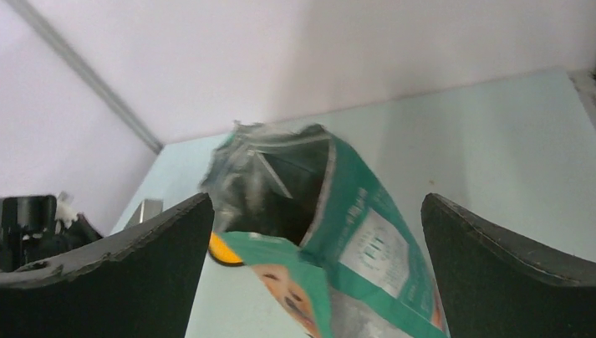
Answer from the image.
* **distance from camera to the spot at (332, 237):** 0.259 m
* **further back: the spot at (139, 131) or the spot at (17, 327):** the spot at (139, 131)
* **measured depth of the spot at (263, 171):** 0.346 m
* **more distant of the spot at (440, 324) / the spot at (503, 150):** the spot at (503, 150)
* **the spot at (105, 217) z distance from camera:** 1.029 m
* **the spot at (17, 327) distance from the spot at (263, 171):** 0.288 m
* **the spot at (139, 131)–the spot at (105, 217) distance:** 0.280 m
